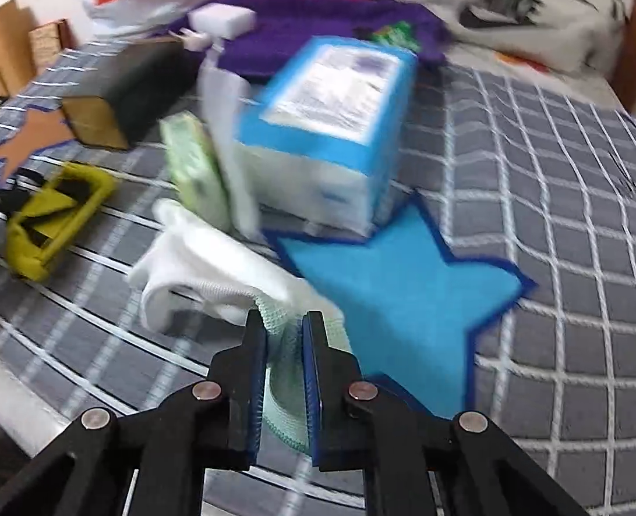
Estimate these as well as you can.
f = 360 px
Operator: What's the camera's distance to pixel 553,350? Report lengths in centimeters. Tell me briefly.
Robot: From where the picture was taken, pixel 553,350 is about 17.0 cm away.
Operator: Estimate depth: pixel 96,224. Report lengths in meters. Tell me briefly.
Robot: Pixel 96,224 appears at a camera distance of 0.232 m.
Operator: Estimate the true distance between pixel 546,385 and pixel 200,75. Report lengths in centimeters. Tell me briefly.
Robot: The 3D distance between pixel 546,385 and pixel 200,75 comes to 40.2 cm.
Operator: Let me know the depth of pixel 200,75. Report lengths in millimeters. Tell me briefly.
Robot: The camera sees pixel 200,75 at a depth of 331 mm.
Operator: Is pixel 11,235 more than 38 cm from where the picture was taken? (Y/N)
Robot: N
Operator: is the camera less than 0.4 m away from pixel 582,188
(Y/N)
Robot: Y
